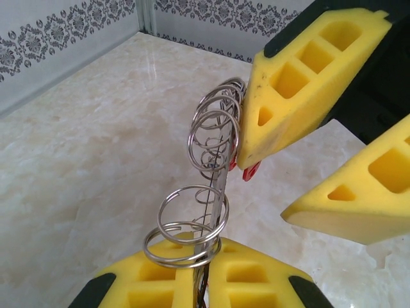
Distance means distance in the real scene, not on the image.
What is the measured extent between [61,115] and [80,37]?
23.7 centimetres

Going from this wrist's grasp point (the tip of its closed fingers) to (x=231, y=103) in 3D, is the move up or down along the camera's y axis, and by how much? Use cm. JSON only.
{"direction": "up", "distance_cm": 5.4}

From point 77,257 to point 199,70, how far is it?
0.450m

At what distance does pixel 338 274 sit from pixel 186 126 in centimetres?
31.3

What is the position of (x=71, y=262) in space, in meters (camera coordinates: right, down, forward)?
(-0.152, 0.126, 0.296)

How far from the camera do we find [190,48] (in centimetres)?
64.8

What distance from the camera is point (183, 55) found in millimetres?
622

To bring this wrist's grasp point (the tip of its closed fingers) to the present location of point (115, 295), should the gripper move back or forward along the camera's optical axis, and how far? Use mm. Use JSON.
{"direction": "back", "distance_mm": 38}

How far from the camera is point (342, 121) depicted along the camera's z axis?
13.2 centimetres

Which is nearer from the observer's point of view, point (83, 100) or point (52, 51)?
point (83, 100)

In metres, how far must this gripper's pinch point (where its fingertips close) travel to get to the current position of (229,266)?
0.024

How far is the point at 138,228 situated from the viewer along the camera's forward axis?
0.326 metres

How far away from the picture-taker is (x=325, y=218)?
74mm

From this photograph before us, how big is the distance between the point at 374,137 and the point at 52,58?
0.620 metres

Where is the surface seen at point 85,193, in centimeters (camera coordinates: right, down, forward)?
(-16.4, 5.4, 35.7)

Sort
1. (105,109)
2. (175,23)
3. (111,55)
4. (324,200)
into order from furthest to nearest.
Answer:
1. (175,23)
2. (111,55)
3. (105,109)
4. (324,200)

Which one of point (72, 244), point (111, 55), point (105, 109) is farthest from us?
point (111, 55)

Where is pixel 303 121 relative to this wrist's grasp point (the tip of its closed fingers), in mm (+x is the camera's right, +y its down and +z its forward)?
(39, -48, 2)

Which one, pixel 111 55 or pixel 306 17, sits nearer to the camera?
pixel 306 17

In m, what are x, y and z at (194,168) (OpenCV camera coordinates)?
(-0.010, 0.019, 0.393)

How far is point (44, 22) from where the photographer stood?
502mm

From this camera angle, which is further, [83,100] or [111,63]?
[111,63]

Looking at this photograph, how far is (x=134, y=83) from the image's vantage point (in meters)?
0.537

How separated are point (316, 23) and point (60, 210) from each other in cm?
36.3

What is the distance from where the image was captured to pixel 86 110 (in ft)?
1.561

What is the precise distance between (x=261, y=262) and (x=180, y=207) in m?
0.284

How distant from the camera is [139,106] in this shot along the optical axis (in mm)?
490
